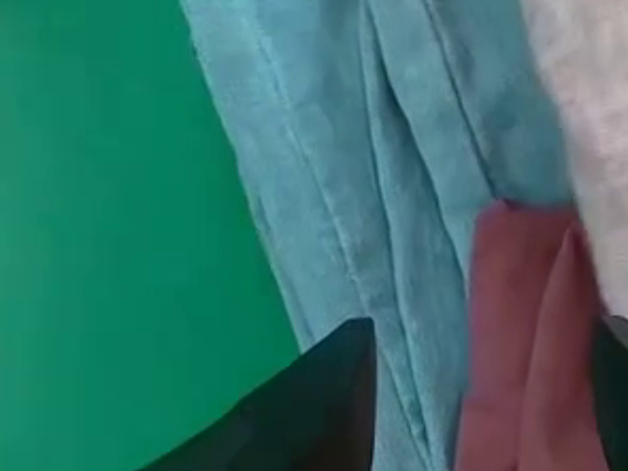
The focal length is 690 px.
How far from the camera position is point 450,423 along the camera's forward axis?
0.662 ft

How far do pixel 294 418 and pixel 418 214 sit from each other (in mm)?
141

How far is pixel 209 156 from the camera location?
0.261 metres

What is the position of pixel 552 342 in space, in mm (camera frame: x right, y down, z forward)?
(61, 27, 171)

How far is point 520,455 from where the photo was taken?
169 millimetres

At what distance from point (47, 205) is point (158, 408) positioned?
8.5 cm

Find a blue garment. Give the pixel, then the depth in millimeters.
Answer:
[365, 135], 212 millimeters

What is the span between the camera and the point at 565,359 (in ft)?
0.555

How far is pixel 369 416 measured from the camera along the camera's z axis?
9.6 cm

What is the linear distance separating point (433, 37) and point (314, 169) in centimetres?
5.3

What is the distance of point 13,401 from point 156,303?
66mm

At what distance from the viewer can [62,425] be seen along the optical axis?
0.271 metres

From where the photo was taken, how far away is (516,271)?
18.5cm

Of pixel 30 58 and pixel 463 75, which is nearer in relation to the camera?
pixel 463 75

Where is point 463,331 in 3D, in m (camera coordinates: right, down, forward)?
(0.045, 0.029, 0.203)

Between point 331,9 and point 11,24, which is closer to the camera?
point 331,9

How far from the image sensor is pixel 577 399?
0.544ft
